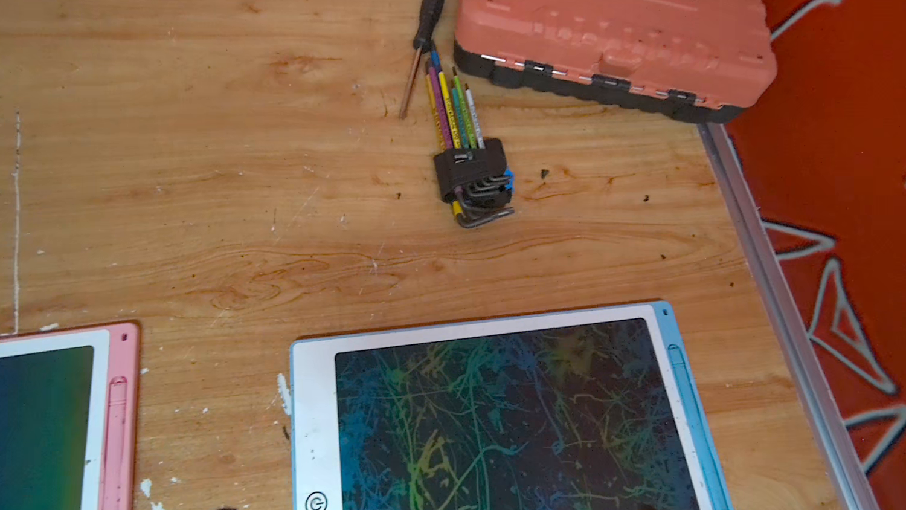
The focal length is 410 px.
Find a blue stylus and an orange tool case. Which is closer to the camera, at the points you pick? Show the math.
Blue stylus: at (698, 429), depth ≈ 28.7 cm
Orange tool case: at (614, 19), depth ≈ 32.3 cm
Compare the depths: 28.7 < 32.3
Closer: blue stylus
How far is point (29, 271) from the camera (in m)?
0.278
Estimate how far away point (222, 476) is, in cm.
25.1
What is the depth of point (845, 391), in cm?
35.3
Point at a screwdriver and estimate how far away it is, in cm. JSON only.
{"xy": [420, 39], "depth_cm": 35.3}
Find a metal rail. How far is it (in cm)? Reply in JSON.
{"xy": [798, 352], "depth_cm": 33.7}
